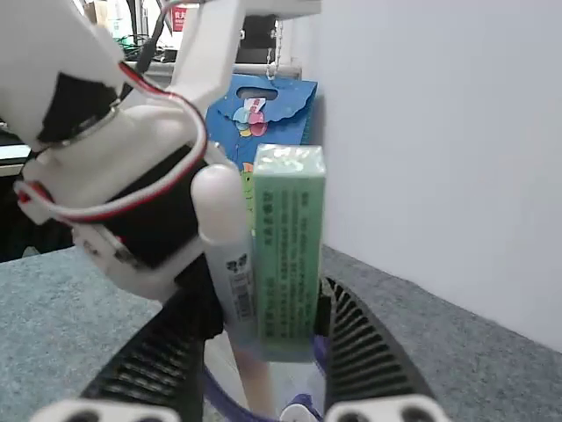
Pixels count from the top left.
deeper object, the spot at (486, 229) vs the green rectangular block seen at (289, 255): spot at (486, 229)
